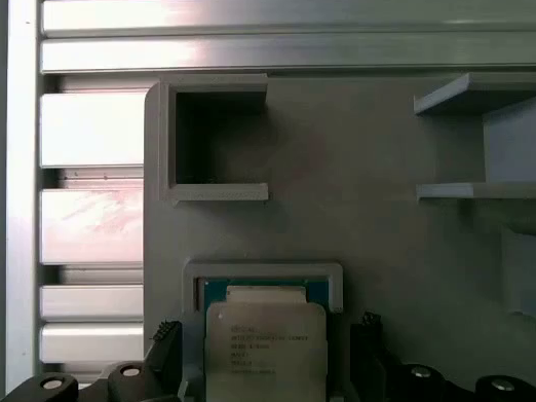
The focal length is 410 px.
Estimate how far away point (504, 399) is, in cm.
9.6
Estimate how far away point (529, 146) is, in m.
0.134
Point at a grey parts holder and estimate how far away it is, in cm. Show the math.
Pixel: (525, 108)
Opposite edges: (492, 74), (492, 197)
Size in the image = 197 - 74 = 123 px
Physical size ≈ 3.9 cm
Depth = focal length · physical size / size in the image = 410 · 3.9 / 123 = 13.0 cm
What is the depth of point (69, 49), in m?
0.176
